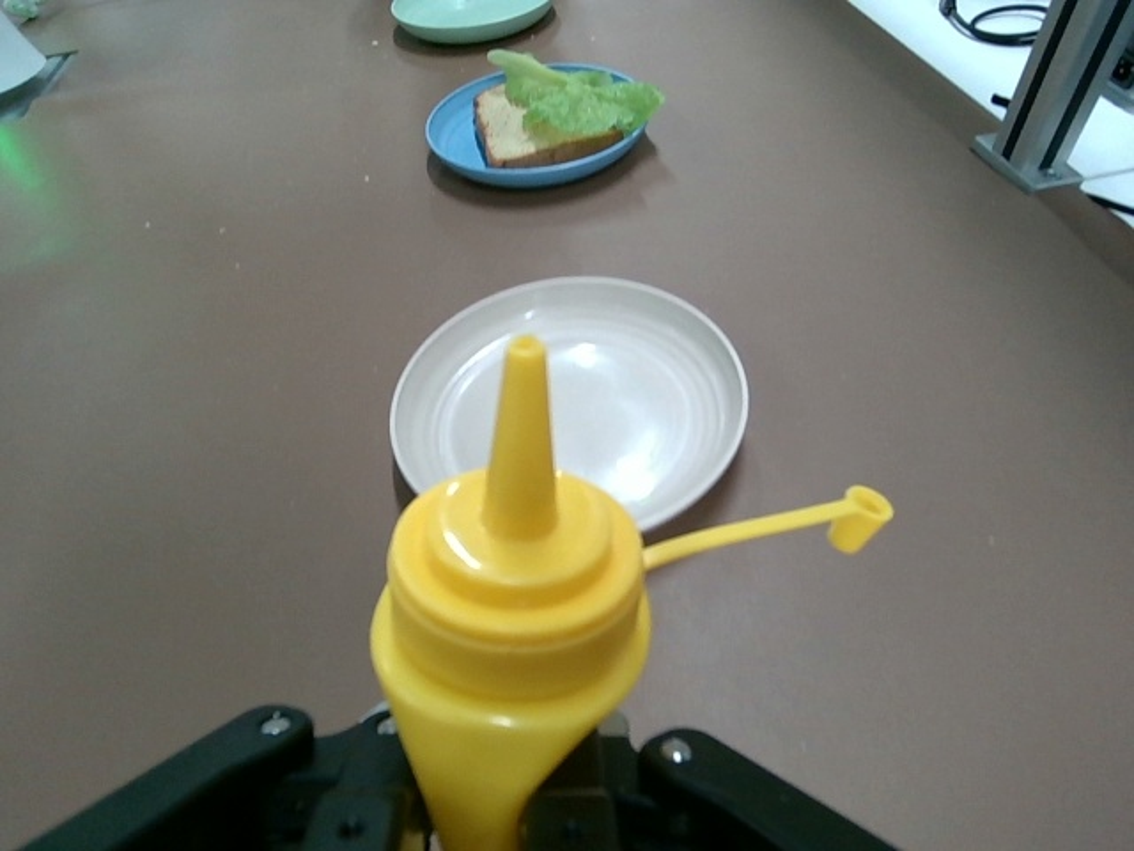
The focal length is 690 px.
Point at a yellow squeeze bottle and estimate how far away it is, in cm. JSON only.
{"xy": [509, 633], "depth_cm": 9.1}
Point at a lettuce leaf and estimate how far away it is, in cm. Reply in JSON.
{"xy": [573, 101], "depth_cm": 56.5}
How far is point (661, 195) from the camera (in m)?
0.544
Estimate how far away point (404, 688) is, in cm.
9.7
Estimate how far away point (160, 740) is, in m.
0.304
